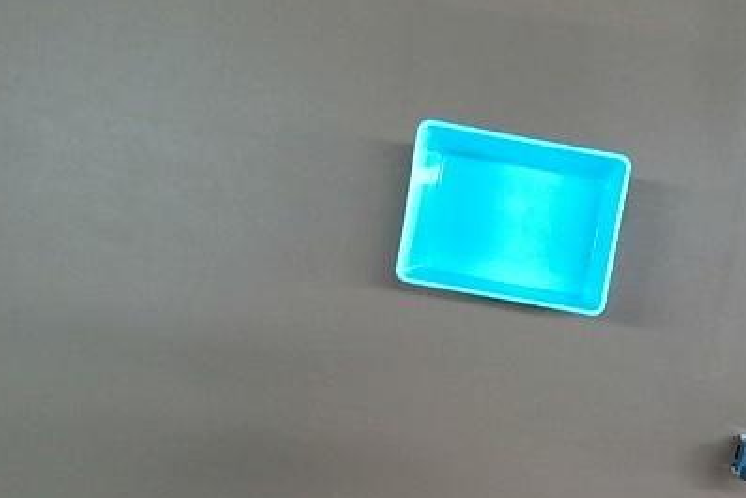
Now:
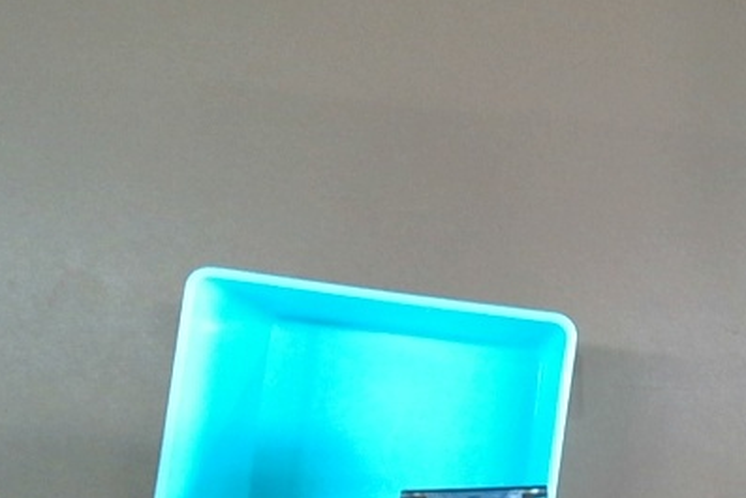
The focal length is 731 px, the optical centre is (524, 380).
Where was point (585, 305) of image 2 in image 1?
[633, 153]
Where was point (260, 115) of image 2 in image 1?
[438, 21]
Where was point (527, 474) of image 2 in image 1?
[593, 254]
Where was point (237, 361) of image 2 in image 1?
[431, 177]
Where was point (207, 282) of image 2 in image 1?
[427, 128]
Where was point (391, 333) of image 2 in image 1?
[516, 165]
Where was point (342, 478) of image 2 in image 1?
[484, 251]
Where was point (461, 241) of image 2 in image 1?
[560, 109]
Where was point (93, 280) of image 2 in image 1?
[335, 124]
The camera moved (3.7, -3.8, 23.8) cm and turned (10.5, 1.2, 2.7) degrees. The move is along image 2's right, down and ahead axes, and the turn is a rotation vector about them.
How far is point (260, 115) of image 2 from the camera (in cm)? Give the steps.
Match in image 1: (438, 21)
Lens distortion: small
With the camera's turn undone = (438, 21) rotated by (-10.5, -1.2, -2.7) degrees = (416, 179)
Shift in x = 416 - 260 = 156 px
Pixels from centre = 416 - 524 = -108 px
Depth = (focal length · move right - pixels from centre · move ahead) / shift = (731 · 3.7 - (-108) · 23.8) / 156 = (2704.7 - (-2570.4)) / 156 = 5275.1 / 156 = 33.8 cm
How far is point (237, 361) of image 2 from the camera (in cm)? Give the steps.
Match in image 1: (431, 177)
Lens distortion: small
With the camera's turn undone = (431, 177) rotated by (-10.5, -1.2, -2.7) degrees = (413, 320)
Shift in x = 413 - 237 = 176 px
Pixels from centre = 413 - 524 = -111 px
Depth = (focal length · move right - pixels from centre · move ahead) / shift = (731 · 3.7 - (-111) · 23.8) / 176 = (2704.7 - (-2641.8)) / 176 = 5346.5 / 176 = 30.4 cm
